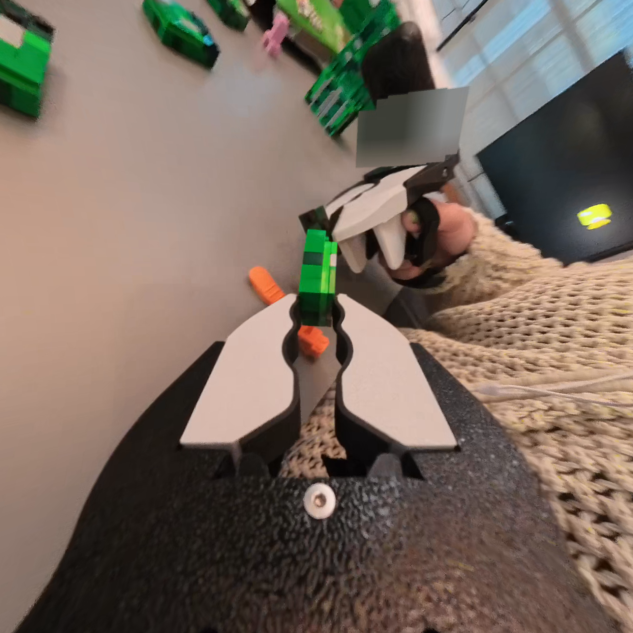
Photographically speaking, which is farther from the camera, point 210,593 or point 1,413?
point 1,413

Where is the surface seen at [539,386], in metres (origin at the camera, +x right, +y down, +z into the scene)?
(0.124, 0.039, 0.148)

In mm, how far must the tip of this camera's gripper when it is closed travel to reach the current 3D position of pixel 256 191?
134

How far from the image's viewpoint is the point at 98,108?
0.147 m

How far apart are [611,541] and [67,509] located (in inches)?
7.26

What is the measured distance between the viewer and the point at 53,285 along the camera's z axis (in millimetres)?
102

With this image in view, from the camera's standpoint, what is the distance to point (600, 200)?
2079 mm

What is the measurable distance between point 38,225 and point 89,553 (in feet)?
0.401

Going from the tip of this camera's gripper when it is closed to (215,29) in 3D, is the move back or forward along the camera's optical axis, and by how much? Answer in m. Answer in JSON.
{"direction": "forward", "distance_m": 0.143}

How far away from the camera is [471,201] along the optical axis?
11.280 feet

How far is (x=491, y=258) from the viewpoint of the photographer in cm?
24.3

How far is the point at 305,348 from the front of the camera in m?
0.179

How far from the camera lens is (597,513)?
102 millimetres

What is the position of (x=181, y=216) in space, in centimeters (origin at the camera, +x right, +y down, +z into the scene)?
(-8.0, -5.9, 15.8)

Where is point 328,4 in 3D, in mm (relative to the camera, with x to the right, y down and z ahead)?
(21, -552, 469)

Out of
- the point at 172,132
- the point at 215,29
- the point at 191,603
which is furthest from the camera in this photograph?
the point at 215,29

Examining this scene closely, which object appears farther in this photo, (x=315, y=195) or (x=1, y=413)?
(x=315, y=195)

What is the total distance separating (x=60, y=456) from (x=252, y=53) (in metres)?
0.451

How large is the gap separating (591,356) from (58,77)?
325mm

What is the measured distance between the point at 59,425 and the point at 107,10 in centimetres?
27.0

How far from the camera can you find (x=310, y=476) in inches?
5.41

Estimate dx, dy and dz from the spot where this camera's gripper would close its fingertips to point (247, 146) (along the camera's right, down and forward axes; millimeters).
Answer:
(-63, -144, 95)

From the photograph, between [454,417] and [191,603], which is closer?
[191,603]

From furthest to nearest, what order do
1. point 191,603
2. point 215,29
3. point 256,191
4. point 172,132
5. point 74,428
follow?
point 215,29, point 256,191, point 172,132, point 74,428, point 191,603

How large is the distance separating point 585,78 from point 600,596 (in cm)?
314.9

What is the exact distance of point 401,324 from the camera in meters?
0.322

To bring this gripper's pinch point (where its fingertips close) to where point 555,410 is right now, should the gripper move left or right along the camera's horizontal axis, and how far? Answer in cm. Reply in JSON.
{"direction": "right", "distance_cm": 11.9}
